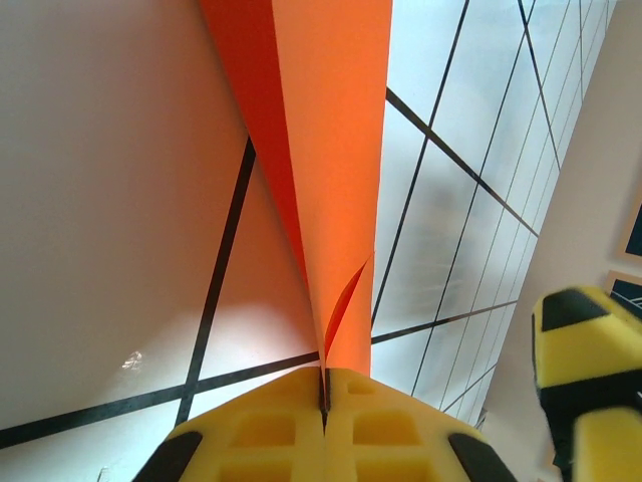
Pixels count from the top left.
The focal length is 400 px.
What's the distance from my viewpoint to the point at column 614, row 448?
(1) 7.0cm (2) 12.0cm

2

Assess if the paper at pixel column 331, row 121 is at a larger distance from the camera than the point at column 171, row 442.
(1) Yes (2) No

1

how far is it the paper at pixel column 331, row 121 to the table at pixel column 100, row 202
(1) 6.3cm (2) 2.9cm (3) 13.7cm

1

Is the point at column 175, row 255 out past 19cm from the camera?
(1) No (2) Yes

1

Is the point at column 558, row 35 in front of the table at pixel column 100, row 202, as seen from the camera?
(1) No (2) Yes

1

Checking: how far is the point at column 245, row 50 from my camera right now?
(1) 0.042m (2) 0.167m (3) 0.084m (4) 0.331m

3

